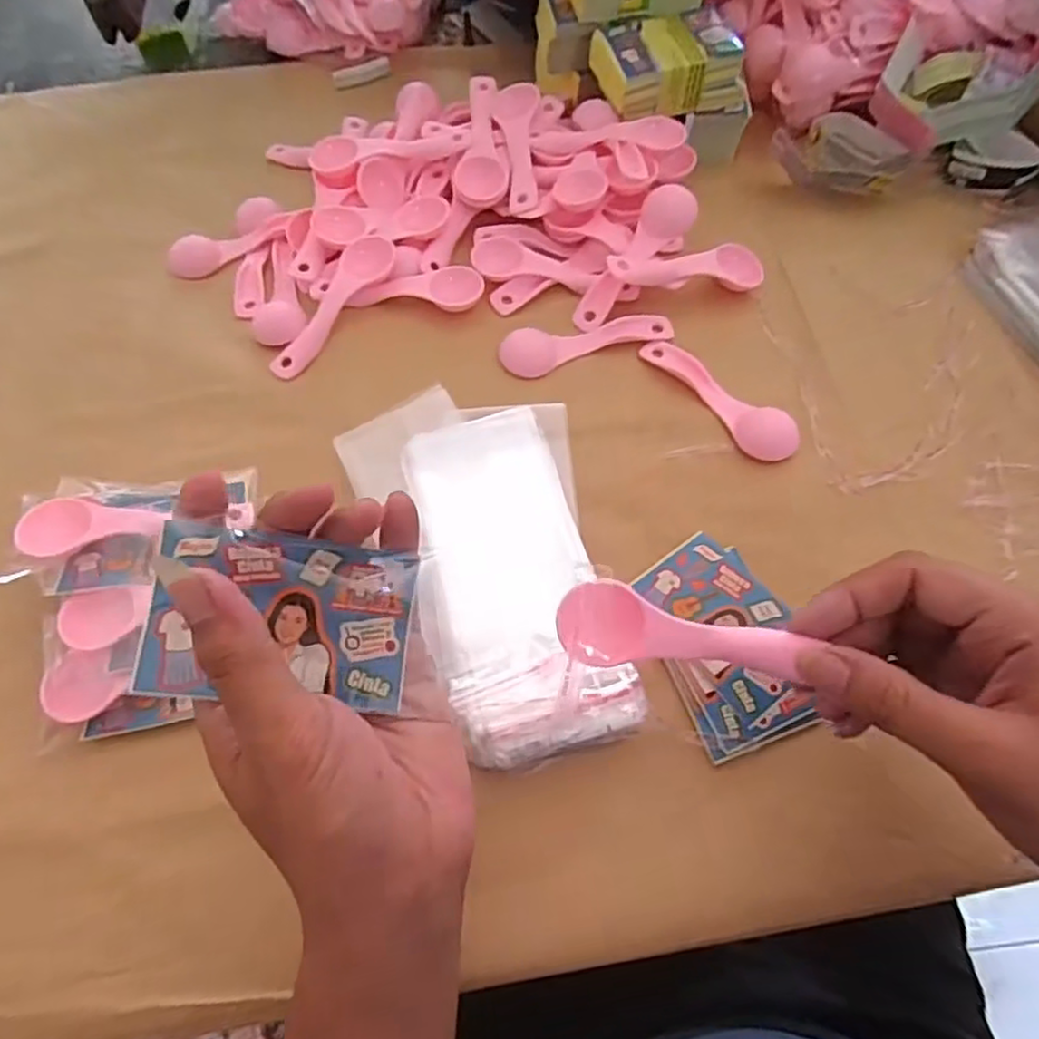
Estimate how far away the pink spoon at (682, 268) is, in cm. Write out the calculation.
Edges: (607, 262), (763, 268)
True span across the line of sight ≈ 9.9 cm
Apparent span = sqrt((763 - 607)^2 + (268 - 262)^2) = 156 px
Focal length ≈ 680 px
Distance from the camera = focal length * true span / apparent span = 680 * 9.9 / 156 = 43.2 cm
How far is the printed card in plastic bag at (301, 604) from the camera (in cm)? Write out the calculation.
Edges: (148, 608), (408, 646)
True span across the line of sight ≈ 9.5 cm
Apparent span = sqrt((408 - 148)^2 + (646 - 608)^2) = 263 px
Distance from the camera = focal length * true span / apparent span = 680 * 9.5 / 263 = 24.6 cm
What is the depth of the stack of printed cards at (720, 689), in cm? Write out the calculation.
Edges: (687, 539), (773, 743)
True span across the line of sight ≈ 11.3 cm
Apparent span = sqrt((773 - 687)^2 + (743 - 539)^2) = 221 px
Distance from the camera = focal length * true span / apparent span = 680 * 11.3 / 221 = 34.8 cm
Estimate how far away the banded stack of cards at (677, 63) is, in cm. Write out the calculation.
Edges: (588, 63), (743, 63)
True span across the line of sight ≈ 11.3 cm
Apparent span = 743 - 588 = 155 px
Distance from the camera = focal length * true span / apparent span = 680 * 11.3 / 155 = 49.6 cm
